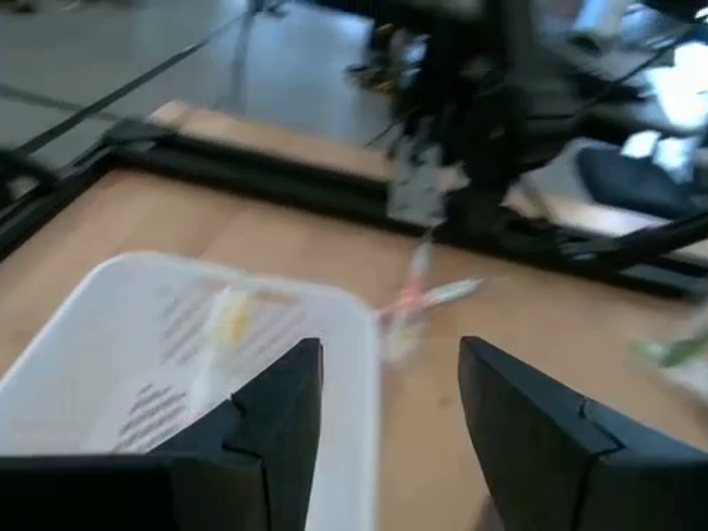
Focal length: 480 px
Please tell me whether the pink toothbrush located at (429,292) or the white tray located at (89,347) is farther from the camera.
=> The pink toothbrush.
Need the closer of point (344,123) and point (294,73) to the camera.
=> Point (344,123).
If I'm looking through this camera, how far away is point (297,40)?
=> Approx. 381.9 cm.
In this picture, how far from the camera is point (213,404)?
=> Approx. 28.3 cm.
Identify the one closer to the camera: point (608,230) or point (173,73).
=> Point (608,230).
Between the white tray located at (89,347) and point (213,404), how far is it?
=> Approx. 8.0 cm.
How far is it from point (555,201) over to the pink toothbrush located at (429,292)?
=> Approx. 28.6 cm.
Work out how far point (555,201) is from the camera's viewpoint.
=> Approx. 59.7 cm.
